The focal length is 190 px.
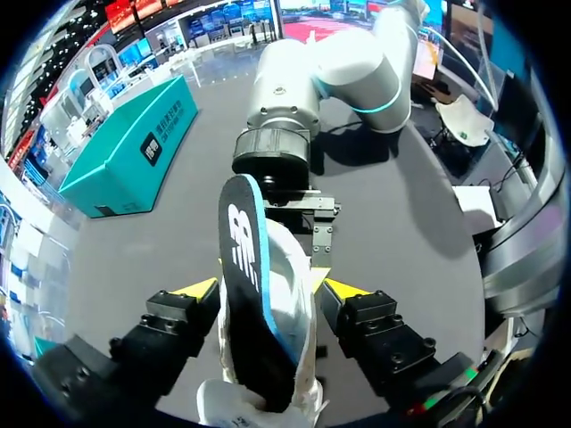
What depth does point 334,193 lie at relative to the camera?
0.287 metres

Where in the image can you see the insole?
[245, 268]

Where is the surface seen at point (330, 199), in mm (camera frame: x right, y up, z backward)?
(52, 14, -187)

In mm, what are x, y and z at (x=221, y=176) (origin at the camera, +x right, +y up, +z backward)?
(-105, 69, -332)

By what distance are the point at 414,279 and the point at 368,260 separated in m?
0.078

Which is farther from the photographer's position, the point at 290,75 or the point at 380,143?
the point at 380,143

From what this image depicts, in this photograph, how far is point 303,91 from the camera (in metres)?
0.196

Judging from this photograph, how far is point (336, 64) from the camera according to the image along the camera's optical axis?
16.5 centimetres

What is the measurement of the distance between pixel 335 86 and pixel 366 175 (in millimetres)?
162

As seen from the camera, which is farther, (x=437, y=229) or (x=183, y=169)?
(x=183, y=169)

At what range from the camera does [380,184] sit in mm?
285

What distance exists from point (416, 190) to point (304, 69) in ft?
0.884

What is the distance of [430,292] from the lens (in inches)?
7.35

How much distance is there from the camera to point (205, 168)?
34.8 cm

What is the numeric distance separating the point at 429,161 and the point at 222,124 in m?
0.496

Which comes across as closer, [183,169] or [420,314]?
[420,314]

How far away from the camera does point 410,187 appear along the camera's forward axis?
27.5cm

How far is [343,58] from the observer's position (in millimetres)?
156
